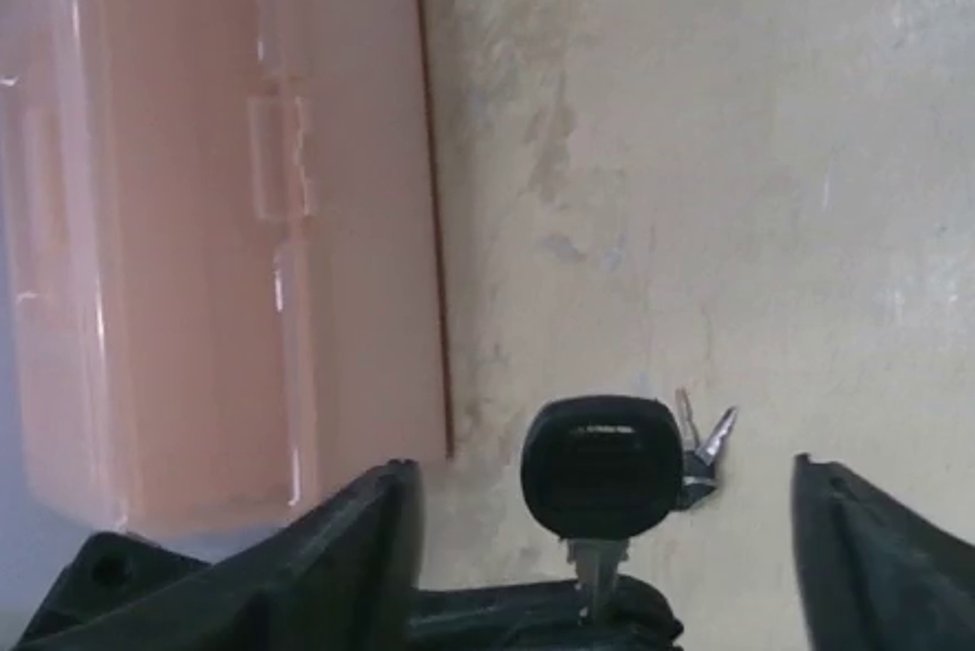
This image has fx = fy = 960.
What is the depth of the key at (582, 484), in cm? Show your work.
Real span ≈ 2.5 cm
Edges: (522, 446), (649, 526)
Span in the image = √((649 - 522)² + (526 - 446)²) = 150 px
Depth = focal length × real span / span in the image = 960 × 2.5 / 150 = 16.0 cm
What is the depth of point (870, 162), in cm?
40.2
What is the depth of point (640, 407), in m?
0.151
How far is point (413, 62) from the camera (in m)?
0.616
